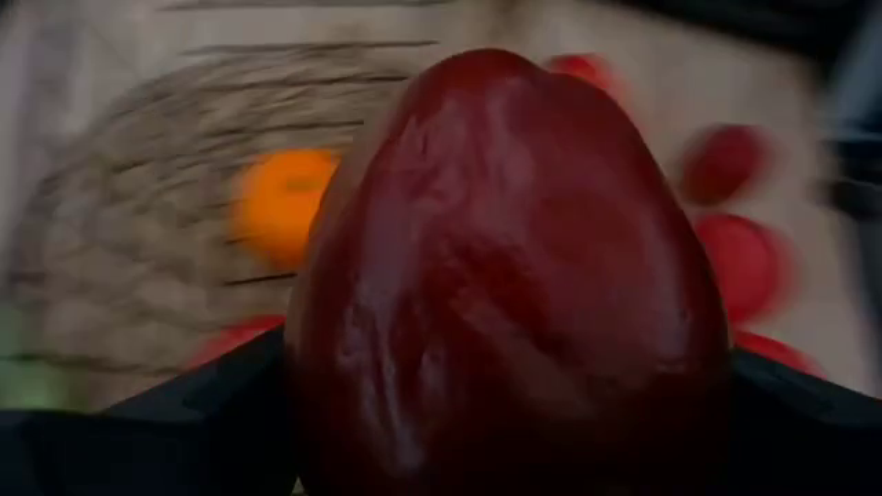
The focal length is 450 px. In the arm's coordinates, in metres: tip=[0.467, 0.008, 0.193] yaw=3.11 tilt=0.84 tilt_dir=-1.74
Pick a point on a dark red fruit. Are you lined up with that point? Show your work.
Dark red fruit: at (503, 276)
Spot straight below the gripper: (485, 330)
Offset right in the picture ≈ -0.010 m (as if seen from straight overhead; perspective puts the point's pixel right of the landing spot)
Offset up in the picture ≈ -0.008 m (as if seen from straight overhead; perspective puts the point's pixel above the landing spot)
Picture right, in the arm's axes = (cos(yaw), sin(yaw)) = (cos(3.11), sin(3.11)) = (-1.000, 0.032)
Picture up, in the arm's axes = (-sin(yaw), cos(yaw)) = (-0.032, -1.000)
Move = offset right × picture right + offset up × picture up = -0.010 × (-1.000, 0.032) + (-0.008) × (-0.032, -1.000) = (0.010, 0.008) m
Target = tip + move = (0.467, 0.008) + (0.010, 0.008) = (0.477, 0.016) m
Distance to move = √(0.010² + 0.008²) = 0.013 m
Lined up (within 0.02 m)? 0.013 < 0.02, so yes
